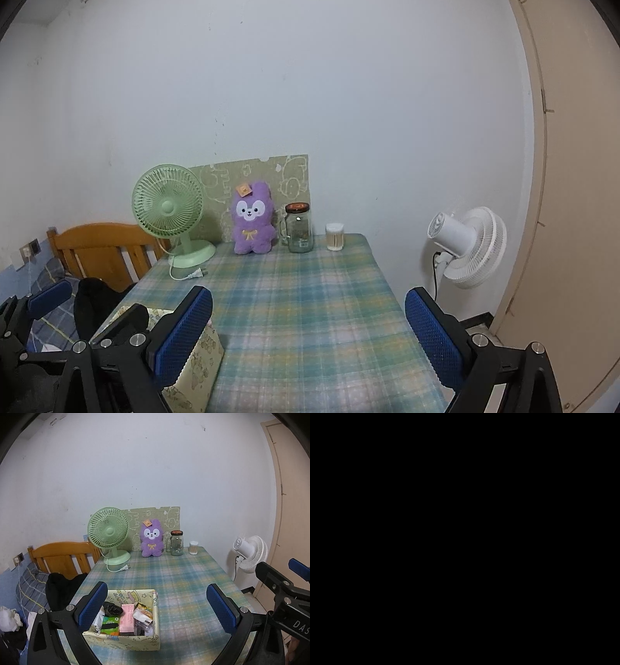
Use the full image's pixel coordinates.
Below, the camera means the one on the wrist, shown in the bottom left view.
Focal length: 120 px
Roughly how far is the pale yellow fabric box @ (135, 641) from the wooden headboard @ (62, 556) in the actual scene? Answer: The vector from the pale yellow fabric box @ (135, 641) to the wooden headboard @ (62, 556) has a length of 37.3 in.
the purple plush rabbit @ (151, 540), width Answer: The estimated width of the purple plush rabbit @ (151, 540) is 5.1 in.
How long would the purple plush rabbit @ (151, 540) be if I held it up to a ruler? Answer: At its longest, the purple plush rabbit @ (151, 540) measures roughly 8.7 in.
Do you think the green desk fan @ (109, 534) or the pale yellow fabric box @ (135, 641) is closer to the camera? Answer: Between the green desk fan @ (109, 534) and the pale yellow fabric box @ (135, 641), the lens is nearest to the pale yellow fabric box.
